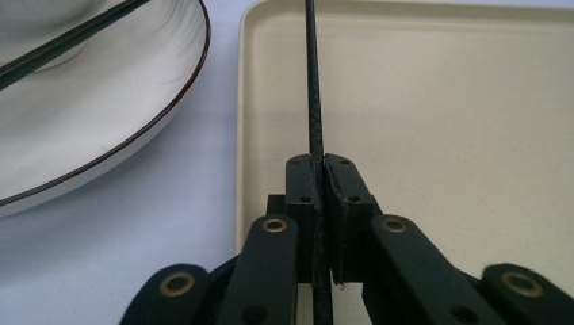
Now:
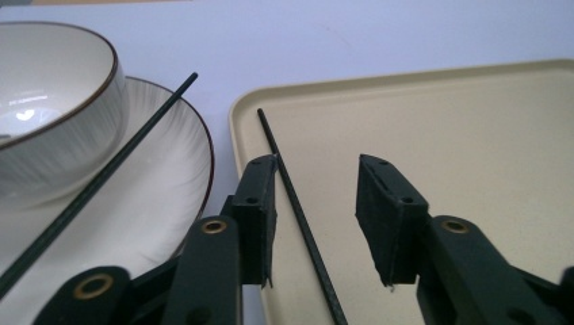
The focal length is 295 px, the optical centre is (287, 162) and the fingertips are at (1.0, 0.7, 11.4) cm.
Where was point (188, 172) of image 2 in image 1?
[177, 70]
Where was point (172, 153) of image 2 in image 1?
[167, 48]
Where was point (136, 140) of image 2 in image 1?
[118, 11]
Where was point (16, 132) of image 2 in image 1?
out of view
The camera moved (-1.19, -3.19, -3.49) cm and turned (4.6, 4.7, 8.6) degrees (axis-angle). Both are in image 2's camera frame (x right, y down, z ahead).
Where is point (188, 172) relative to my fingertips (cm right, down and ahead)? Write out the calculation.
Match in image 1: (177, 70)
Lens distortion: small
With the camera's turn undone = (177, 70) rotated by (-4.6, -4.7, -8.6) degrees = (140, 112)
Shift in y = 112 − 172 = -60 px
Pixels from centre = 112 − 162 = -50 px
Depth = (focal length × move down − pixels from centre × move ahead) / shift = (295 × (-3.19) − (-50) × (-3.49)) / (-60) = (-941.05 − 174.5) / (-60) = -1115.55 / (-60) = 18.6 cm
Right of the camera = (x − centre x) × depth / focal length = (188 − 287) × 18.6 / 295 = -6.2 cm
Down from the camera = (y − centre y) × depth / focal length = (172 − 162) × 18.6 / 295 = 0.6 cm
From the fingertips = (right, down, depth) − fingertips = (-6.2, 0.6, 18.6) − (1.0, 0.7, 11.4) = (-7.2, -0.1, 7.2) cm
Is that point where the fingertips would close? no
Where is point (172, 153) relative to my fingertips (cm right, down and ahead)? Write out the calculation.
Match in image 1: (167, 48)
Lens distortion: small
With the camera's turn undone = (167, 48) rotated by (-4.6, -4.7, -8.6) degrees = (127, 92)
Shift in y = 92 − 153 = -61 px
Pixels from centre = 92 − 162 = -70 px
Depth = (focal length × move down − pixels from centre × move ahead) / shift = (295 × (-3.19) − (-70) × (-3.49)) / (-61) = (-941.05 − 244.3) / (-61) = -1185.35 / (-61) = 19.4 cm
Right of the camera = (x − centre x) × depth / focal length = (172 − 287) × 19.4 / 295 = -7.6 cm
Down from the camera = (y − centre y) × depth / focal length = (153 − 162) × 19.4 / 295 = -0.6 cm
From the fingertips = (right, down, depth) − fingertips = (-7.6, -0.6, 19.4) − (1.0, 0.7, 11.4) = (-8.6, -1.3, 8.0) cm
Is that point where the fingertips would close? no
